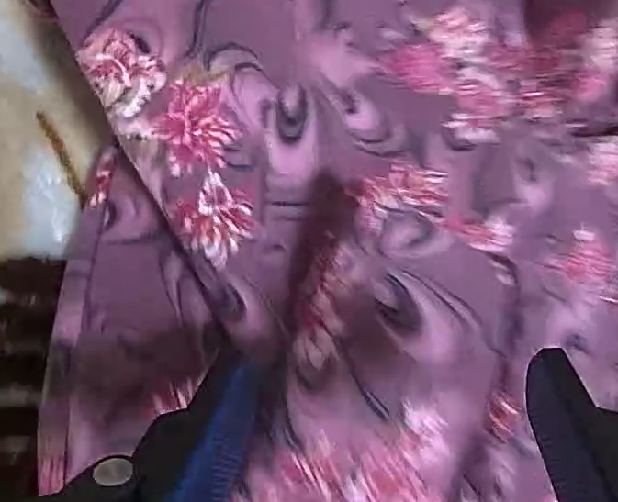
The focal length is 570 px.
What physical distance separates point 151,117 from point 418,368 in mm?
106

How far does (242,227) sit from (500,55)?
0.13 m

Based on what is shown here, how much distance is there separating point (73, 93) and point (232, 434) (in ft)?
0.33

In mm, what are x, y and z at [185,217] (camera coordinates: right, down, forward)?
(-32, -8, 145)

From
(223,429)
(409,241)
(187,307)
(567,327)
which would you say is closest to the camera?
(223,429)

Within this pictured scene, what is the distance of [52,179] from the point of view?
0.450 feet

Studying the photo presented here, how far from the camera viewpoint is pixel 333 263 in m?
0.16

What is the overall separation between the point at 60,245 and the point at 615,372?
221 mm

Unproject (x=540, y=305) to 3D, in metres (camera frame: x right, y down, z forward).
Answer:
(0.087, 0.021, 0.201)

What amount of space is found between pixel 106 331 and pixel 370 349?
0.243ft

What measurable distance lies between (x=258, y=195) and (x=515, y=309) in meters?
0.10

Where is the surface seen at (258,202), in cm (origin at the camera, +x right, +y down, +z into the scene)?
(-1.4, -1.3, 15.6)

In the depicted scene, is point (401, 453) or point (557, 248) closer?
point (401, 453)

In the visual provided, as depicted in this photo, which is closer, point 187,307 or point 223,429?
point 223,429

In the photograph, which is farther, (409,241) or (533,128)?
(533,128)

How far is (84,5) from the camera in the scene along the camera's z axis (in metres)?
0.14

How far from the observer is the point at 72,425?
12.4 cm

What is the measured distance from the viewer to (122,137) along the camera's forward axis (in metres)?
0.14

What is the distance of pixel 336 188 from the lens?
0.17m

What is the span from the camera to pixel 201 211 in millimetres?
147

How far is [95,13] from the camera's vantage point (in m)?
0.14

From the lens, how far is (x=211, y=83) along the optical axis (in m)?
0.15

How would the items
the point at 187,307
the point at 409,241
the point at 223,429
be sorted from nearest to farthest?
1. the point at 223,429
2. the point at 187,307
3. the point at 409,241
